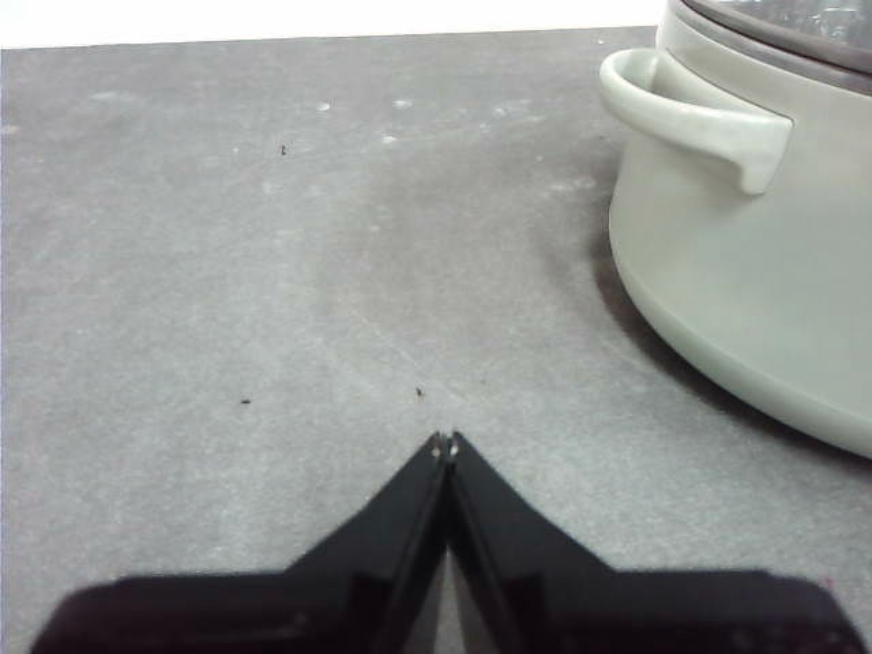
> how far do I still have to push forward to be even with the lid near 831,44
74 millimetres along the approach axis.
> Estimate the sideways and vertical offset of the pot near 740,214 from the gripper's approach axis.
It's 98 millimetres right and 35 millimetres up in the gripper's frame.
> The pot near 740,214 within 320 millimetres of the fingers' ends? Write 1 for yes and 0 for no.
1
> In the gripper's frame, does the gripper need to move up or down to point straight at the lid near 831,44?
In the end effector's frame, the vertical direction toward the lid near 831,44 is up.
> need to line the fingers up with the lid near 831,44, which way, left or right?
The answer is right.
